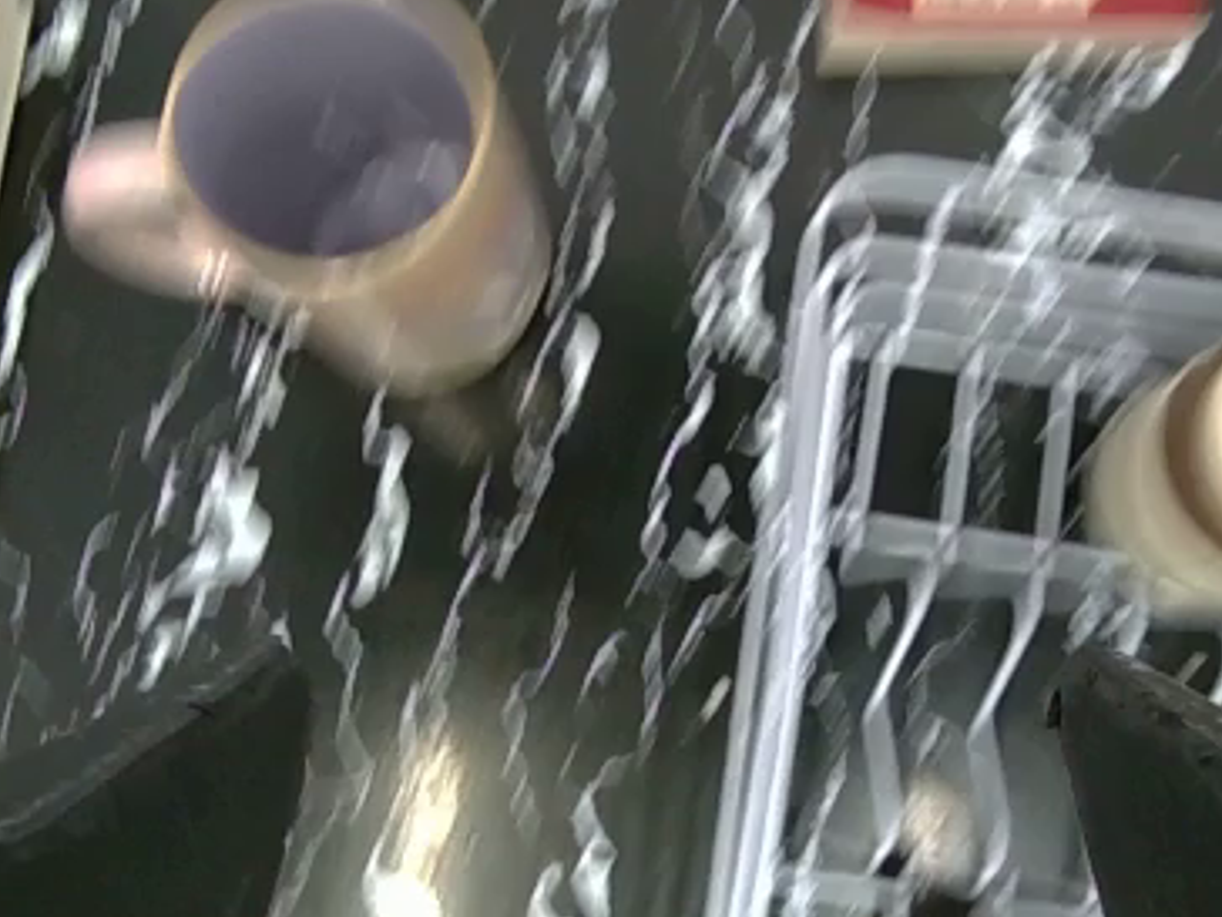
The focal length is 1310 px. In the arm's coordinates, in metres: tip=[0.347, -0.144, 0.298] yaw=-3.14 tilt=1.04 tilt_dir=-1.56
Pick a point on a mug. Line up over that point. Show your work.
Mug: pixel (330, 169)
Spot straight below the gripper: (701, 716)
Offset right in the image: about -0.119 m
Offset up in the image: about 0.168 m
Image right, in the arm's axes = (cos(yaw), sin(yaw)) = (cos(-3.14), sin(-3.14)) = (-1.000, -0.002)
Image up, in the arm's axes = (-sin(yaw), cos(yaw)) = (0.002, -1.000)
Move = offset right * image right + offset up * image up = -0.119 * (-1.000, -0.002) + 0.168 * (0.002, -1.000) = (0.119, -0.168) m
Target = tip + move = (0.347, -0.144) + (0.119, -0.168) = (0.466, -0.312) m
Distance to move = sqrt(0.119^2 + (-0.168)^2) = 0.206 m
Lined up to begin with (within 0.02 m)? 0.206 >= 0.02, so no
